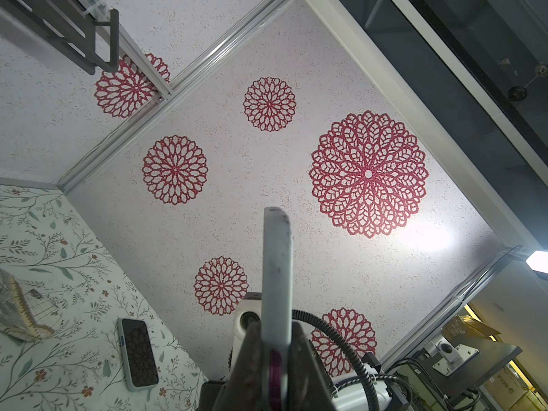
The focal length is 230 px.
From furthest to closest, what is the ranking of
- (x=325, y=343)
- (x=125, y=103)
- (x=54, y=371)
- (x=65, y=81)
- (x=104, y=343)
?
(x=325, y=343)
(x=125, y=103)
(x=65, y=81)
(x=104, y=343)
(x=54, y=371)

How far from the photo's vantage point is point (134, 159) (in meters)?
0.732

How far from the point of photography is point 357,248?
734 mm

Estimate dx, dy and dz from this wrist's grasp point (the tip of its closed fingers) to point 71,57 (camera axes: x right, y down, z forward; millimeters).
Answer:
(-322, -270, 273)

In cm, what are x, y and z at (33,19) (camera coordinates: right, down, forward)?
(-32.2, -23.5, 31.2)

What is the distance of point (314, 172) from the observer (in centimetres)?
73.5

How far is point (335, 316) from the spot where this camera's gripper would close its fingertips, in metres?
0.719

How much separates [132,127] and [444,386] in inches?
43.99

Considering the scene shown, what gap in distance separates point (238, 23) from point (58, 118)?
0.536 metres

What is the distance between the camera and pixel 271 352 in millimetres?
74

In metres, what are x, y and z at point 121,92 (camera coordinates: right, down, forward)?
(-0.403, -0.281, 0.615)

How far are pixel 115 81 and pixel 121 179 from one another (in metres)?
0.274

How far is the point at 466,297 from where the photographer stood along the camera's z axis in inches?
27.80

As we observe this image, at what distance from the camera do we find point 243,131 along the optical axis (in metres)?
0.736

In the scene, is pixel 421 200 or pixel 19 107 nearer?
pixel 19 107

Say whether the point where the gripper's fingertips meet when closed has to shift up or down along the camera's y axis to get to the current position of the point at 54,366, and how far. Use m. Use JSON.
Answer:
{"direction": "down", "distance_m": 0.191}

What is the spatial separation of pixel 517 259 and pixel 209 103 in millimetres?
1057

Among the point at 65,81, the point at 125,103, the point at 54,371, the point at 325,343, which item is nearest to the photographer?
the point at 54,371

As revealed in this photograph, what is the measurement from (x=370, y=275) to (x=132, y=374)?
0.656m

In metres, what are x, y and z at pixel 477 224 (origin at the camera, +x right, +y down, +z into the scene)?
(0.666, 0.059, 0.739)

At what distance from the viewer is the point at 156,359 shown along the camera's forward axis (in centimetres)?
54.4

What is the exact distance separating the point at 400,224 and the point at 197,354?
29.26 inches

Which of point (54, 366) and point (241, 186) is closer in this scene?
point (54, 366)

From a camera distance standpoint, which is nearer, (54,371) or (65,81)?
(54,371)

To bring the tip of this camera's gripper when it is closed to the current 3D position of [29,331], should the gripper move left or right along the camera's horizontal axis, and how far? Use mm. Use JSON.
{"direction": "left", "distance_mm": 373}

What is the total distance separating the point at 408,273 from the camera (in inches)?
28.92

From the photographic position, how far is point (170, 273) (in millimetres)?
726
